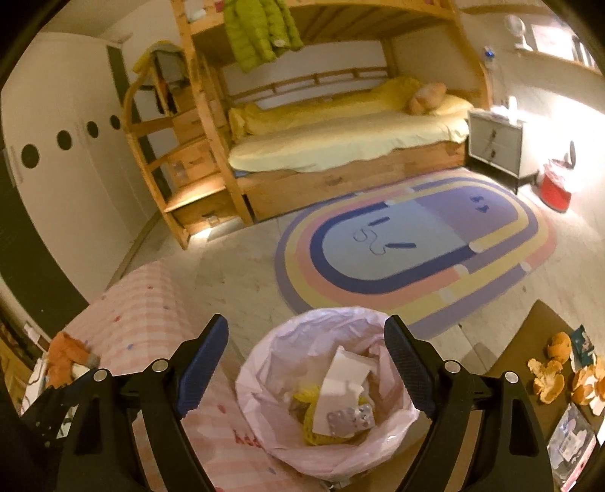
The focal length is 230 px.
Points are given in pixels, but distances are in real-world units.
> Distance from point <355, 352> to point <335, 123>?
1.57m
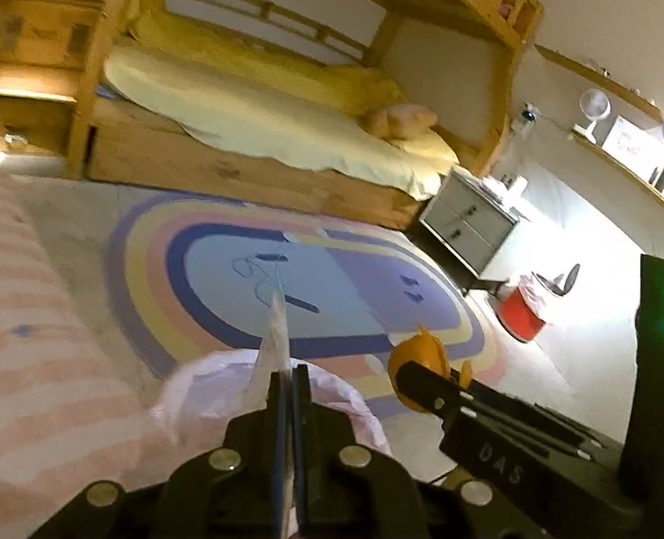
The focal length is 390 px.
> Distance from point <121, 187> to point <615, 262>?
2.08m
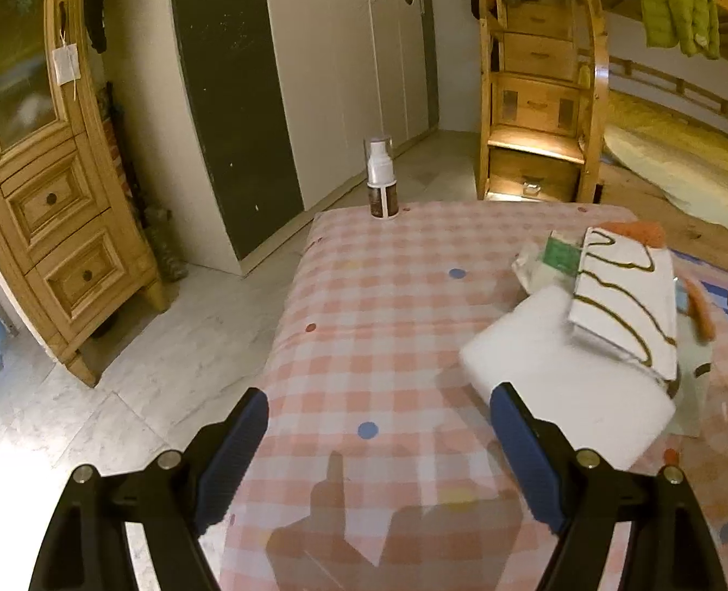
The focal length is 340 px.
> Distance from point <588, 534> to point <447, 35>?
2.88m
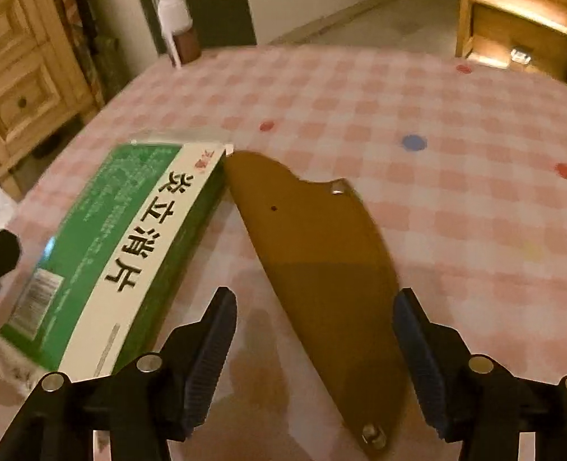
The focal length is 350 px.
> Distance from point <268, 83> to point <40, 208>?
0.21m
